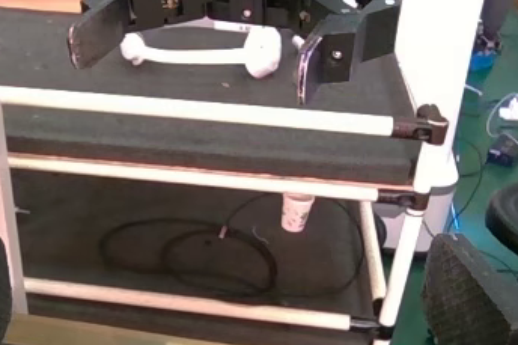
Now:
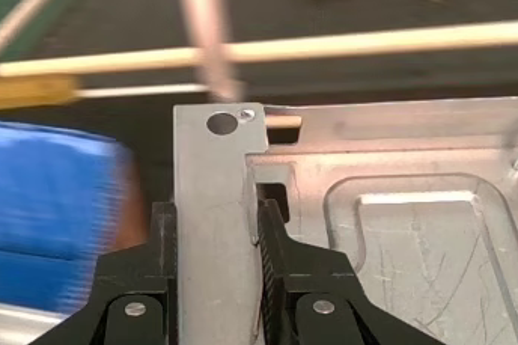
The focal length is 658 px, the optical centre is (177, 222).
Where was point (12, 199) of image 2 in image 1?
out of view
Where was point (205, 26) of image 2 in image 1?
out of view
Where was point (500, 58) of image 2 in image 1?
[267, 138]
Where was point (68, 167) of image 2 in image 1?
out of view
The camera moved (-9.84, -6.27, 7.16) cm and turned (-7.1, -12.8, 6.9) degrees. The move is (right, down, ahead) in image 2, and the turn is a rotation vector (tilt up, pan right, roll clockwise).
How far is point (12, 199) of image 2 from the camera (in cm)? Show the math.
Match in image 1: out of view, so can't triangulate
Depth ~ 36.8 cm
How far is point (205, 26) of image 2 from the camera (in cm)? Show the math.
Match in image 1: out of view, so can't triangulate
Depth ~ 49.6 cm
